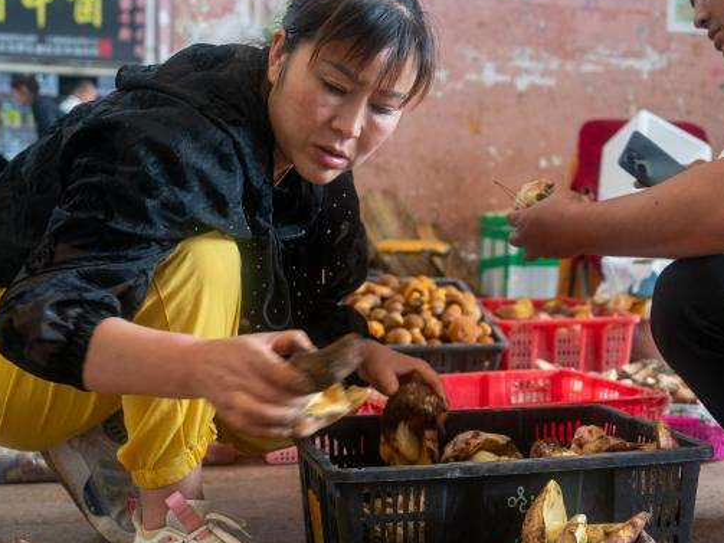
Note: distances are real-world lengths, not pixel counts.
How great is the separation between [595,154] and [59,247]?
450cm

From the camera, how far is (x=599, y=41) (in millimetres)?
6526

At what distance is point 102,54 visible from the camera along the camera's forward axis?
655 cm

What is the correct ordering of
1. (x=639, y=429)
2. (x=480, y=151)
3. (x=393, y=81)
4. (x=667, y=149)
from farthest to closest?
(x=480, y=151)
(x=667, y=149)
(x=639, y=429)
(x=393, y=81)

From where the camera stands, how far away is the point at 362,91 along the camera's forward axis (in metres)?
1.72

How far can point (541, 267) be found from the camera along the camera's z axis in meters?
5.91

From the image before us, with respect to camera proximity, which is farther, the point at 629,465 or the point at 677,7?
the point at 677,7

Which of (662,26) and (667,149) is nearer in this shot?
(667,149)

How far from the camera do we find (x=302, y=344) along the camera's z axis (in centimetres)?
145

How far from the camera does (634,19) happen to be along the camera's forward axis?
655cm

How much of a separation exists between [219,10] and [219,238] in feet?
15.0

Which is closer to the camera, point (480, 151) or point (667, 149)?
point (667, 149)

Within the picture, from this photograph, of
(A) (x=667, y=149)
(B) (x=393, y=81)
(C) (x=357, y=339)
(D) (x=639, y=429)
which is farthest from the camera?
(A) (x=667, y=149)

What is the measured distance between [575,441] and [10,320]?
1.11 meters

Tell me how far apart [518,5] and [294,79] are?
492 centimetres

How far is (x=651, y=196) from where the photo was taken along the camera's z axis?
75.7 inches

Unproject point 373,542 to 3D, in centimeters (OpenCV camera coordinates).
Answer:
(2, 47, 184)

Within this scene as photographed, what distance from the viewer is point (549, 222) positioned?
2.08 m

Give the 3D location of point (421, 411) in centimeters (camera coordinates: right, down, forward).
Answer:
(11, 27, 204)

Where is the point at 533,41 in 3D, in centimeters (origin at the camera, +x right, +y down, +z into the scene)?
(102, -137, 645)

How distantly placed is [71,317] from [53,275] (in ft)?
0.29

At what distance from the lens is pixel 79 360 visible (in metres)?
1.53

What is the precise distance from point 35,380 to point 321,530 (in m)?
0.59
